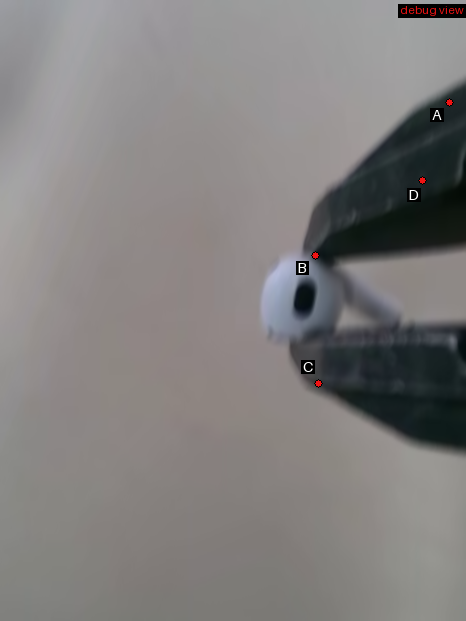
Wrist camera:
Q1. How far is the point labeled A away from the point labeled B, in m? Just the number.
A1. 0.038

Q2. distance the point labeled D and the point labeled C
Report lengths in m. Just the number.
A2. 0.035

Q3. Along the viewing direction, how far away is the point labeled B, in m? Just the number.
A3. 0.095

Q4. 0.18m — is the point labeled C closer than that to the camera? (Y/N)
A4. Y

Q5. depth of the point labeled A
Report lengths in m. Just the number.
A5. 0.061

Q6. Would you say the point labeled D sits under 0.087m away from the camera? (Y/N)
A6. Y

